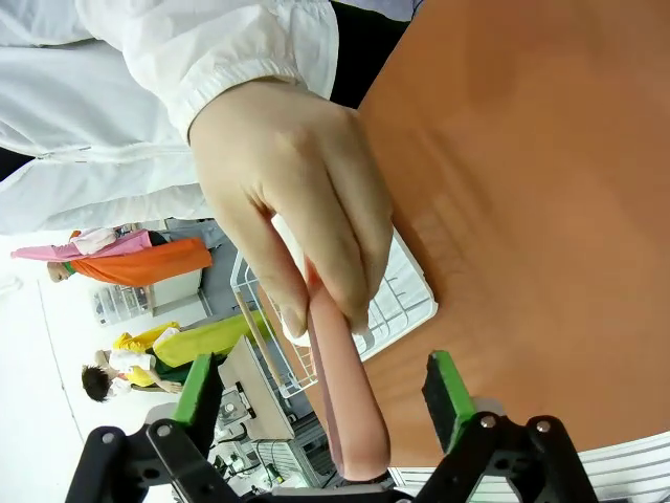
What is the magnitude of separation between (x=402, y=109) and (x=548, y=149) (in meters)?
0.220

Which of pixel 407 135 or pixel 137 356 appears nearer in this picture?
pixel 407 135

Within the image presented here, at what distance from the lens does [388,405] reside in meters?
0.729

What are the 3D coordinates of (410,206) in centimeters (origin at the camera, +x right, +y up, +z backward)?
(10.8, 7.6, -53.8)

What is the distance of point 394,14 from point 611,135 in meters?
1.508

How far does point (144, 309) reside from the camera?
5.139 meters

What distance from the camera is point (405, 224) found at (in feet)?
1.833

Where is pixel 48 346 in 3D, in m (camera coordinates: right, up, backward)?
(-3.758, -1.135, -3.880)

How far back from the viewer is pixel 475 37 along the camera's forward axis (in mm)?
362

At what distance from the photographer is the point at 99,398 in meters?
2.123

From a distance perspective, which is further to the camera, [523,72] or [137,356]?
[137,356]

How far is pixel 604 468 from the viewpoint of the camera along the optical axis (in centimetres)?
42.7

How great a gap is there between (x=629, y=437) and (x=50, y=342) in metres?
5.545

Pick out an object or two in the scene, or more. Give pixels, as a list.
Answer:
- pink handle [340, 389]

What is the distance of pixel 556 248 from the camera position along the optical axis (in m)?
0.365

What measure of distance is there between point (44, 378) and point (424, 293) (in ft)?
16.849

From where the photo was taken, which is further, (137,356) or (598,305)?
(137,356)

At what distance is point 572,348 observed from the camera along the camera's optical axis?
0.371 metres
